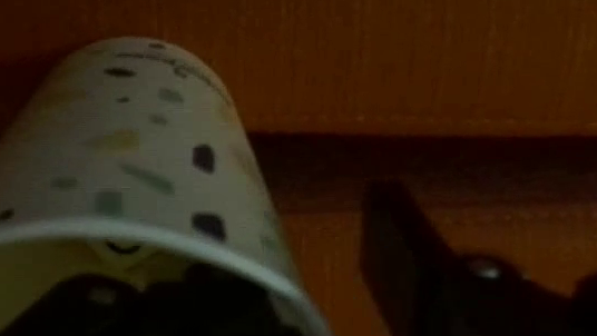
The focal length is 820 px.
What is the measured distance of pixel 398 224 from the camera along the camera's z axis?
0.508 ft

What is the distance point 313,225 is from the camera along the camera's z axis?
0.243 metres

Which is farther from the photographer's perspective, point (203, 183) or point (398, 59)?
point (398, 59)

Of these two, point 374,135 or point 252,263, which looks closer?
point 252,263

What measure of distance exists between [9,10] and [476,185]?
0.142 m

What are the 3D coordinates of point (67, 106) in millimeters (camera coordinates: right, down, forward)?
(-50, -13, 172)

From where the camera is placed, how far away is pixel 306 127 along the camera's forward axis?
9.28 inches

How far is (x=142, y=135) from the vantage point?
0.157 metres

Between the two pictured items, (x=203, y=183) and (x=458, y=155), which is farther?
(x=458, y=155)

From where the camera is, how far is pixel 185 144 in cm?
16.0

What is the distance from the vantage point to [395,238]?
15.6cm

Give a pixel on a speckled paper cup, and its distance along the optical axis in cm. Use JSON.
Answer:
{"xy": [140, 142], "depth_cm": 15.4}

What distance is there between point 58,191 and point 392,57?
0.115m

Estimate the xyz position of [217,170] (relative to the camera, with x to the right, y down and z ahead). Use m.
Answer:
(-0.016, 0.001, 0.157)

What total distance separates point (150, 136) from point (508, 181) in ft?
0.417

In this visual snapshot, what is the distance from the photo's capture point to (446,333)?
13.3 cm

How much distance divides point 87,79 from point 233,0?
4.8 centimetres

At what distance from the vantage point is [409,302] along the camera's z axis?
150mm
